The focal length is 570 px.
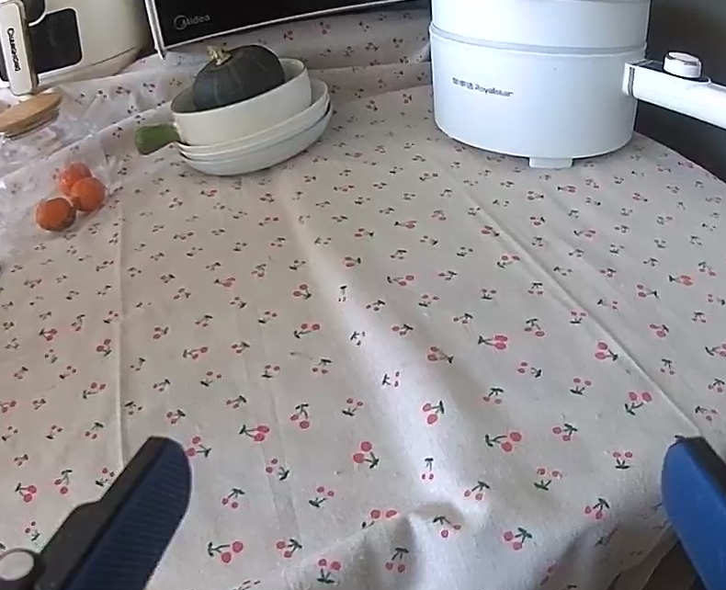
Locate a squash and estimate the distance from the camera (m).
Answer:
(239,75), 0.524 m

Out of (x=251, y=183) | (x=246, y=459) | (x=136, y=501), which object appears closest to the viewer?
(x=136, y=501)

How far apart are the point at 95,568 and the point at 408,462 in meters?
0.222

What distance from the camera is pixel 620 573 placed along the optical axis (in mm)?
321

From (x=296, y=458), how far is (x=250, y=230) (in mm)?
241

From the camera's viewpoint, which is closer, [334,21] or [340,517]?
[340,517]

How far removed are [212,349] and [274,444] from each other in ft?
0.309

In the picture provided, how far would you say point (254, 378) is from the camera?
343 millimetres

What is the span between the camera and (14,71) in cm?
54.3

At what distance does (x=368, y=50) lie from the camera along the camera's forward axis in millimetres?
659

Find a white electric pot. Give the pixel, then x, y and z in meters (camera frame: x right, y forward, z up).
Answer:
[541, 74], at (0.151, 0.445, 0.191)

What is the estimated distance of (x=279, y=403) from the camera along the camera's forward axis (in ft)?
1.066

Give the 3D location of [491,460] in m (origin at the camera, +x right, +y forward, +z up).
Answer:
(0.060, 0.257, -0.080)

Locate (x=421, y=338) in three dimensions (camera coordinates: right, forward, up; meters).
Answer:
(0.034, 0.332, -0.026)

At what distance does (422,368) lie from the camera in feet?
1.020

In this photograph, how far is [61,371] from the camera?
36.4cm

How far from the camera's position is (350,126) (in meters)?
0.615

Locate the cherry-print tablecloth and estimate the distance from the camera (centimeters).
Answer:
(357, 350), 35.0 centimeters

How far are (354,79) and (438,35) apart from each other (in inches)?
7.65
